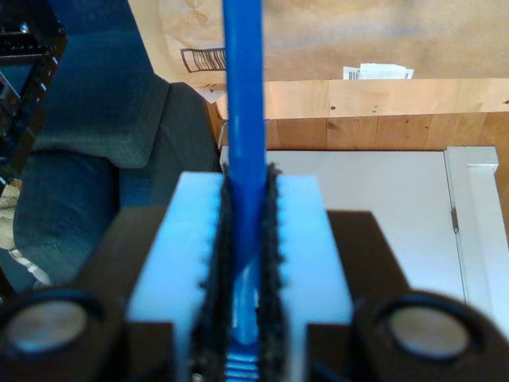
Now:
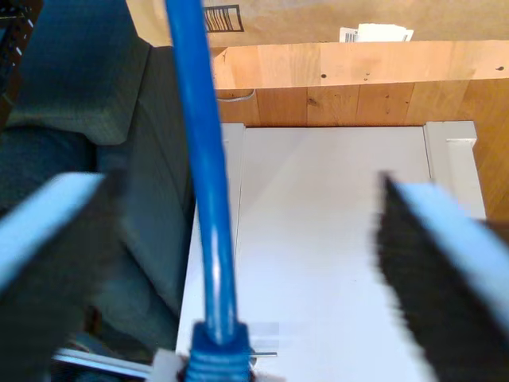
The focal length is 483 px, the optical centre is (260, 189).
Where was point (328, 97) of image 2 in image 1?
[348, 122]
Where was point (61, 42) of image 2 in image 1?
[89, 71]
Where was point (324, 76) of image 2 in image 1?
[333, 108]
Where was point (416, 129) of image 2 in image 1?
[436, 153]
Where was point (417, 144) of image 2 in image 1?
[437, 168]
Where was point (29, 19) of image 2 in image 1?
[53, 57]
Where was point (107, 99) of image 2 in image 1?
[130, 126]
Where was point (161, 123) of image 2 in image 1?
[183, 147]
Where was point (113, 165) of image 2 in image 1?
[135, 188]
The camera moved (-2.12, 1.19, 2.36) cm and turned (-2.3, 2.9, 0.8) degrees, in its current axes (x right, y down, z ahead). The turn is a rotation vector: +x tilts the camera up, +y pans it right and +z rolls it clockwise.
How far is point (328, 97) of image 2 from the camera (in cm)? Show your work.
Match in image 1: (348, 122)
Lens distortion: small
Without the rotation = (348, 122) rotated by (2.3, -2.9, -0.8) degrees = (322, 102)
Disparity in x = 322 - 328 = -6 px, too small to triangulate
Depth by eye ~ 190.2 cm
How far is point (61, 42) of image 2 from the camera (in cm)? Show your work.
Match in image 1: (89, 71)
Lens distortion: small
Without the rotation = (89, 71) rotated by (2.3, -2.9, -0.8) degrees = (57, 50)
Disparity in y = 50 - 42 = 8 px, too small to triangulate
Depth by eye ~ 116.7 cm
